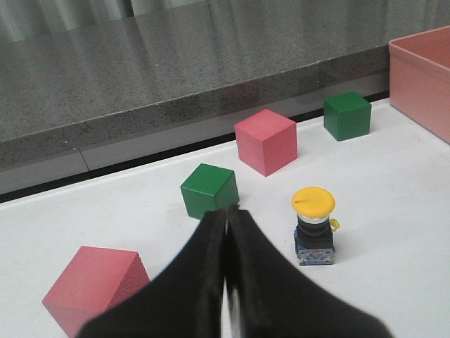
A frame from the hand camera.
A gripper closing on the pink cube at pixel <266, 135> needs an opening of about 0.09m.
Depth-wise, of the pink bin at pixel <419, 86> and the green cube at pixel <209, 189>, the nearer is the green cube.
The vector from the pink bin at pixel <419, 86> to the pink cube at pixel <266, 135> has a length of 0.23m.
